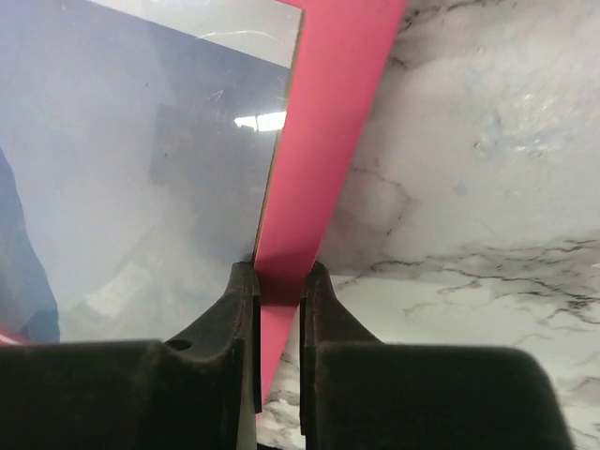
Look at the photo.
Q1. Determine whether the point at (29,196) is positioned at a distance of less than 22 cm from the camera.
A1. yes

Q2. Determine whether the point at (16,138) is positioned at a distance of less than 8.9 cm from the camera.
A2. no

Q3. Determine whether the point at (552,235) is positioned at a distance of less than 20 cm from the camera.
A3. yes

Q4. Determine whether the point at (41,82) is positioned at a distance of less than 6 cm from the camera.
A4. no

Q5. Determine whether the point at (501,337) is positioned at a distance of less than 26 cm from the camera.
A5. yes

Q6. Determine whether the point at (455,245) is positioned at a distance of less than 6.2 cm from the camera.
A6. no

